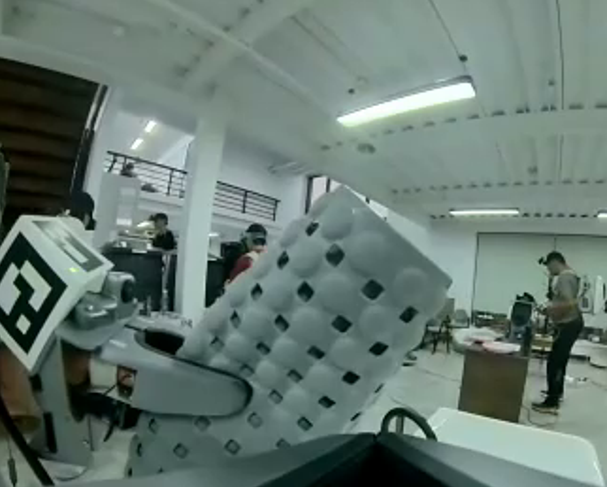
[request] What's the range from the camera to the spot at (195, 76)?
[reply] Somewhere near 233.4 centimeters.
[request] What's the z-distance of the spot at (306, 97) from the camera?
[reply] Roughly 258.8 centimeters.
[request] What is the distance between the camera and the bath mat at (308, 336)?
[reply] About 17.9 centimeters.
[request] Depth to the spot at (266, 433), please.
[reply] Its depth is about 17.8 centimeters.
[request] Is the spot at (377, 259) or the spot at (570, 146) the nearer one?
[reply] The spot at (377, 259) is in front.
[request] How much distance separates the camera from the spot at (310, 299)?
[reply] 17.7 centimeters, roughly.
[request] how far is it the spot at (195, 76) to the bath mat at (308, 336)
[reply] It's about 277.5 centimeters.
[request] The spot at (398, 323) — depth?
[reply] The camera is 15.5 centimeters from the spot at (398, 323).
